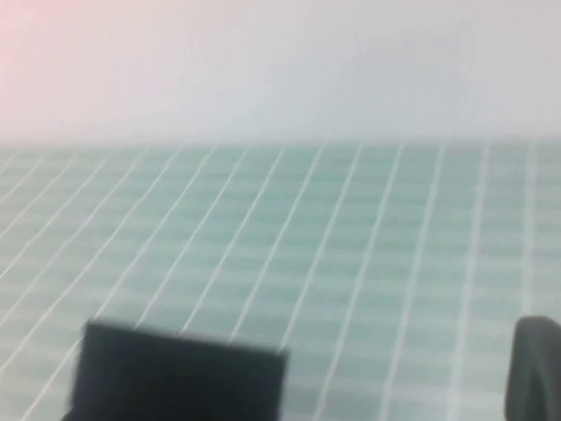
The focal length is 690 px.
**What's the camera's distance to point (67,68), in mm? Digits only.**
896

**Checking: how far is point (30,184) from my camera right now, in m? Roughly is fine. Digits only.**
0.92

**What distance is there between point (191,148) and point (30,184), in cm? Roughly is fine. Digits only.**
21

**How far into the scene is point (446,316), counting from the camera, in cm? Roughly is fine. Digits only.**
58

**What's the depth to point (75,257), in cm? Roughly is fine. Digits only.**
76

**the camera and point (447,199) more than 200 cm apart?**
no

